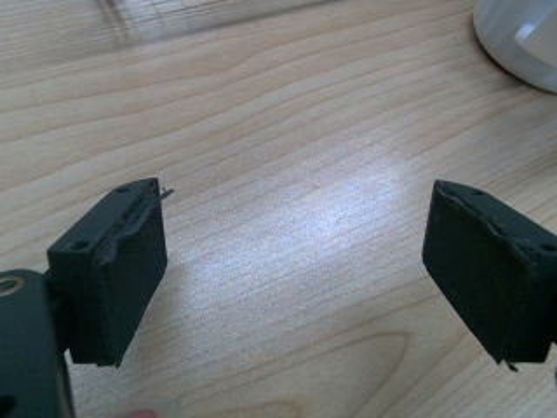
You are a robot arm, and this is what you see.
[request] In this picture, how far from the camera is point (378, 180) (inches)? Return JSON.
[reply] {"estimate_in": 5.7}
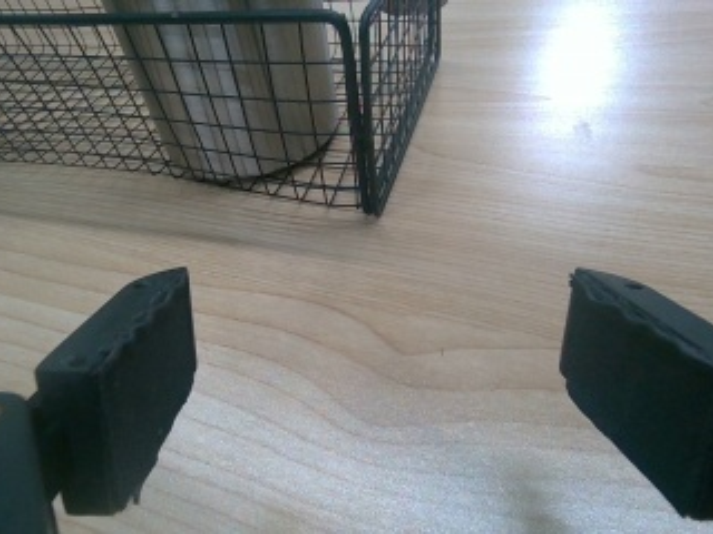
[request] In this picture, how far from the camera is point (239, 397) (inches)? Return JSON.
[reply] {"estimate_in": 5.7}
